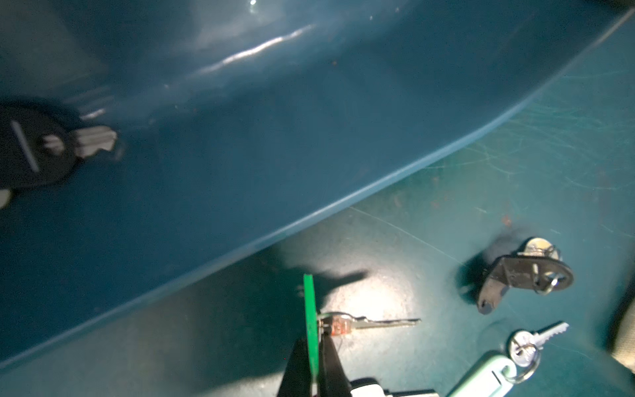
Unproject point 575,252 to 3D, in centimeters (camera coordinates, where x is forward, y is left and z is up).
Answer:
(13.2, -15.6, -2.4)

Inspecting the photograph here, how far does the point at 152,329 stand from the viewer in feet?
0.296

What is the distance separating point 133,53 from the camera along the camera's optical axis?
0.254 ft

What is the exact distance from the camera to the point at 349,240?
0.102 meters

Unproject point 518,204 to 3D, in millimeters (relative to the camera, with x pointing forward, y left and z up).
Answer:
(121, -111, 2)

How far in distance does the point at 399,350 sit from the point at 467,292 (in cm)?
4.7

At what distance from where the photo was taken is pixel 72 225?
0.075 meters

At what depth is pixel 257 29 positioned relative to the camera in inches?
3.33

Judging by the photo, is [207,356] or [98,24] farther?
[207,356]

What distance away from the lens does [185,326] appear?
0.092 metres

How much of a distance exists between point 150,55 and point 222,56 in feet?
0.079

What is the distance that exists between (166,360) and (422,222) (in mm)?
128

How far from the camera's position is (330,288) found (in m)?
0.102

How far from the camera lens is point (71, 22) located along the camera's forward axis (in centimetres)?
7.1

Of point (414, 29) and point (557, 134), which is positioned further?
point (557, 134)

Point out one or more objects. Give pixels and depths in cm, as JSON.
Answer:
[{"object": "green tag", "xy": [310, 319], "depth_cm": 8.2}]

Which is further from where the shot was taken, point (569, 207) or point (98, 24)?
point (569, 207)

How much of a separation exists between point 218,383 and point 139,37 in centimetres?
12.9
